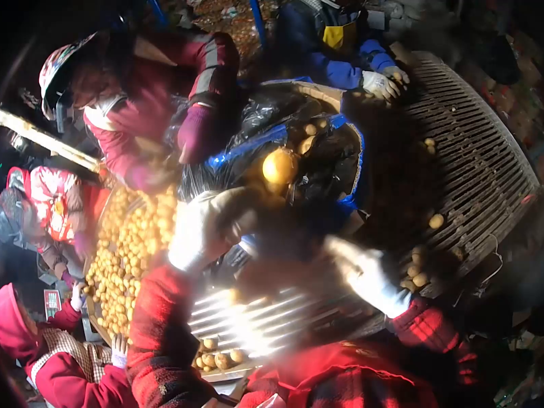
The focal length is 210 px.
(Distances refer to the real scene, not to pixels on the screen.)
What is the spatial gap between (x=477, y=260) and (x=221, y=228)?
2.228ft

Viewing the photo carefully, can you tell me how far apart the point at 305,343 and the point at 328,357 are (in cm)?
30.1

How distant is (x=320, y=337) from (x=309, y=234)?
34.9cm

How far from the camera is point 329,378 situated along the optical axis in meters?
0.174

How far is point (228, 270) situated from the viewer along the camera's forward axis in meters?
0.400

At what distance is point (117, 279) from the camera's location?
71.0 centimetres

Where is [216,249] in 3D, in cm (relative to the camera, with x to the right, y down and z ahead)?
(-7.0, 5.6, 25.4)

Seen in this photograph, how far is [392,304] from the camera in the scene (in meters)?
0.251

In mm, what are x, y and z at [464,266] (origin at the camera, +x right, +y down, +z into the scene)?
(537, 160, 379)

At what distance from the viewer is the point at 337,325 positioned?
19.00 inches

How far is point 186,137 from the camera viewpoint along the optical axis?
1.302 ft

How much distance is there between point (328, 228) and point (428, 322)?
23.5 centimetres

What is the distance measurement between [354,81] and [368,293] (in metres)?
0.656

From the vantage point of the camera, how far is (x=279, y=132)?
0.404 metres

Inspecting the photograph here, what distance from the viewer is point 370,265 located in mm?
268

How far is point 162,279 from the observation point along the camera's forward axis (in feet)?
0.769

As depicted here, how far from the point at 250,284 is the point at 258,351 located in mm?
280

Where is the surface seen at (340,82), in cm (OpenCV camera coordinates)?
(22.6, -43.6, 62.0)
